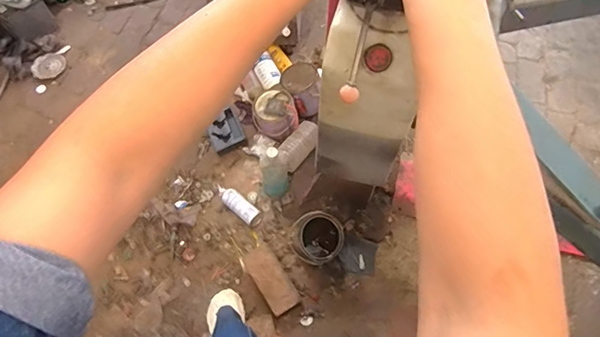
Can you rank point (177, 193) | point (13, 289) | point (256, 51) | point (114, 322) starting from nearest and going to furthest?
point (13, 289) → point (256, 51) → point (114, 322) → point (177, 193)

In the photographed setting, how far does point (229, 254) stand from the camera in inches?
60.78

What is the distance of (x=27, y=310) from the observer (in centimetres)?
23.2

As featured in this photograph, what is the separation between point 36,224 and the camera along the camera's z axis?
9.84 inches

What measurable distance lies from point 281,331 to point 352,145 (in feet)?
2.780

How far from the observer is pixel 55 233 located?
25.3 cm

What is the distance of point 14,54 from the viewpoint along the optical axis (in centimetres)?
189.6

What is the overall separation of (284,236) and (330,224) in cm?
17.2

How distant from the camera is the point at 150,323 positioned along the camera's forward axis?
4.853 feet

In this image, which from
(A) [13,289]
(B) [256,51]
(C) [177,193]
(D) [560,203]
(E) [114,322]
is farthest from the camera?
(C) [177,193]

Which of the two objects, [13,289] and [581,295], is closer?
[13,289]

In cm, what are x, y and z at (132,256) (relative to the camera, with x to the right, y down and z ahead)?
(-60.4, 31.8, 157.8)

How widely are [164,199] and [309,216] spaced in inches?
22.84

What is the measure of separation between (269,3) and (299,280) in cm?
128.1

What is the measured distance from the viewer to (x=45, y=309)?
9.40 inches

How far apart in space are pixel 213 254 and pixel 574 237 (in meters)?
1.116

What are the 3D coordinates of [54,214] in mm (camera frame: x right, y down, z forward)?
(-143, 27, 254)

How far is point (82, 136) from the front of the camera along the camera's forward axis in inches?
11.09

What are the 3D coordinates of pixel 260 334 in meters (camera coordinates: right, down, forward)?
(-0.124, 0.524, 1.375)

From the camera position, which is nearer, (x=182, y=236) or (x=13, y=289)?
(x=13, y=289)

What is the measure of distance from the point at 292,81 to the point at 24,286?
1550 mm

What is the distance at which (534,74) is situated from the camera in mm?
1887

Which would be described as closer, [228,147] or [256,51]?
[256,51]
